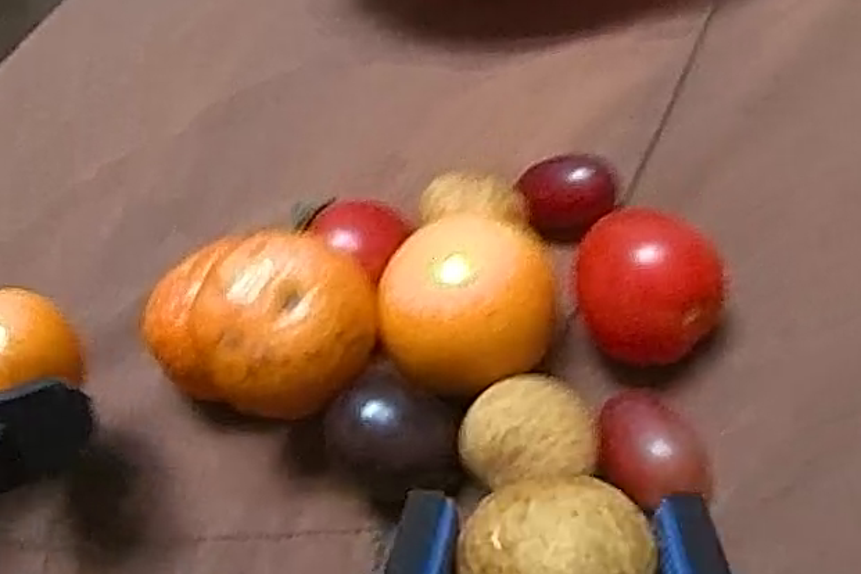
Could you tell me the width of the small reddish oval tomato at (x=645, y=275)?
About 3.1 cm
Set the gripper width for the smoother orange at (x=467, y=294): how wide is it?
About 3.6 cm
Depth of the small tan round fruit at (x=552, y=556) from the viewer?
About 10.9 cm
Using depth, how far is the smoother orange at (x=467, y=294) from the small reddish oval tomato at (x=645, y=275)?
About 3.5 cm
